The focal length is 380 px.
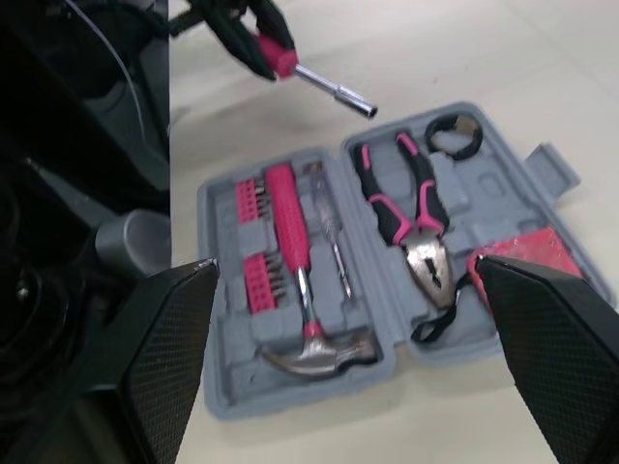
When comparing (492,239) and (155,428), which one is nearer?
(155,428)

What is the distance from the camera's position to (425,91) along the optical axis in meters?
0.365

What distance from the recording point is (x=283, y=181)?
1.040ft

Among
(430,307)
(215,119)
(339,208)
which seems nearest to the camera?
(430,307)

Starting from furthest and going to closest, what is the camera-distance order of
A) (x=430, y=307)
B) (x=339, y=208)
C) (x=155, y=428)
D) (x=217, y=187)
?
(x=217, y=187) > (x=339, y=208) > (x=430, y=307) > (x=155, y=428)

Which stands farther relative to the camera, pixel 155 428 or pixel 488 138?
pixel 488 138

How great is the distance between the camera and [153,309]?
0.068 m

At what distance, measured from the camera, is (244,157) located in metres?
0.369

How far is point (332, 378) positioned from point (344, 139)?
0.194 m

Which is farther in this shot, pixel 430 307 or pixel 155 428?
pixel 430 307

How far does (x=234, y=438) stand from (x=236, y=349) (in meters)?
0.054

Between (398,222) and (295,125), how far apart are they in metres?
0.169

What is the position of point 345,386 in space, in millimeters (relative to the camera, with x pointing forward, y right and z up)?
(223, 20, -89)

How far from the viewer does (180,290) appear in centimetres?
7.6

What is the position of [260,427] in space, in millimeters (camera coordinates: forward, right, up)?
(230, -31, -117)

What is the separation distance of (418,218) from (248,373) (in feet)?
0.509

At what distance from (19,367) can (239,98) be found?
12.78 inches

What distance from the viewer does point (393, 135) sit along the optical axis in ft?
1.066

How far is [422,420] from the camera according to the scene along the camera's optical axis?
0.702 ft

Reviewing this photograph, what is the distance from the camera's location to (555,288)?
7.2 cm

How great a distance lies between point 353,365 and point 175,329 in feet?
0.580

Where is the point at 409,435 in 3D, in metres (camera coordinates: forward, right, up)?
(0.212, 0.055, -0.112)

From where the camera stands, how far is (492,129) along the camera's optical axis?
297 millimetres
